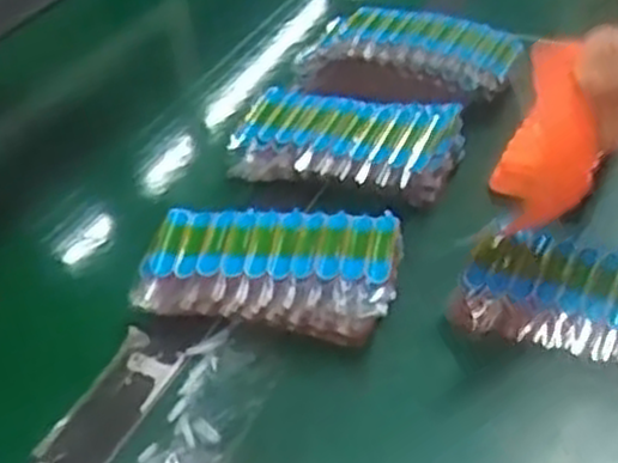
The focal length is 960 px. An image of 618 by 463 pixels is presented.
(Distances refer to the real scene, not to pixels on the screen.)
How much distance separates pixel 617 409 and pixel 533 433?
0.050 metres

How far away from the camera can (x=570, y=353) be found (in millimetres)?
568

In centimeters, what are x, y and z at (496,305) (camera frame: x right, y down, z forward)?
(11.6, 4.6, 59.4)

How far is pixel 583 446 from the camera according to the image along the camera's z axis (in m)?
0.547

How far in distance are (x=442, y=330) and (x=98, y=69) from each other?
1.564 meters

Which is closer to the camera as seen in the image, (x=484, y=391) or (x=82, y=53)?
(x=484, y=391)

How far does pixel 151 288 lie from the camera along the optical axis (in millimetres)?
617

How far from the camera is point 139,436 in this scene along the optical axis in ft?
1.812

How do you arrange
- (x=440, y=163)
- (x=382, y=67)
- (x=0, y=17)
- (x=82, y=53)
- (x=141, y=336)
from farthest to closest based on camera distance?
(x=82, y=53) > (x=0, y=17) > (x=382, y=67) > (x=440, y=163) > (x=141, y=336)

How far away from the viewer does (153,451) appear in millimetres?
545

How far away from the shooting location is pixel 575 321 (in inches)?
22.87

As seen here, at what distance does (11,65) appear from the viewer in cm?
170.7

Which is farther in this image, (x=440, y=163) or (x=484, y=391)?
(x=440, y=163)

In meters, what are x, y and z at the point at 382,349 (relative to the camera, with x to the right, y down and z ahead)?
(0.045, 0.072, 0.584)

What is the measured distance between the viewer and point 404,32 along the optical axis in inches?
32.42

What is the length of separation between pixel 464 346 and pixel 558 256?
0.280 ft

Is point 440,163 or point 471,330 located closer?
point 471,330

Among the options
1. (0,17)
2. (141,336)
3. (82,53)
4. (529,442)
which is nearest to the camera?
(529,442)

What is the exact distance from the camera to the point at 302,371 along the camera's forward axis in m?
0.582

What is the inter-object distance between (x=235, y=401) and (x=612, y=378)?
22.3cm

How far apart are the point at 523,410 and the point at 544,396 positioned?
15 mm

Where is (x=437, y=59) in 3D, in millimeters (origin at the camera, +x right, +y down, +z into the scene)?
(105, -141, 785)

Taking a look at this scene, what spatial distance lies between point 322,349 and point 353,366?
0.071 feet
